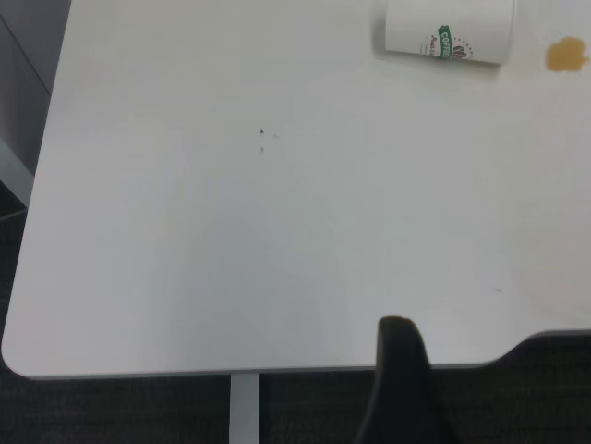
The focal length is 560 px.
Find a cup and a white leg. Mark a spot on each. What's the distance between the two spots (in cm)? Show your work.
Cup: at (450, 30), depth ≈ 55.2 cm
White leg: at (244, 407), depth ≈ 136.8 cm
Difference in the image plane ≈ 68.3 cm
Depth difference = 136.8 - 55.2 = 81.6 cm
Straight-line distance = √(difference in the image plane² + depth difference²) = √(68.3² + 81.6²) = 106.4 cm
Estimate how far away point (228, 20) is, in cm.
62.6
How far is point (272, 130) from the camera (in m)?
0.564
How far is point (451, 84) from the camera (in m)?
0.582
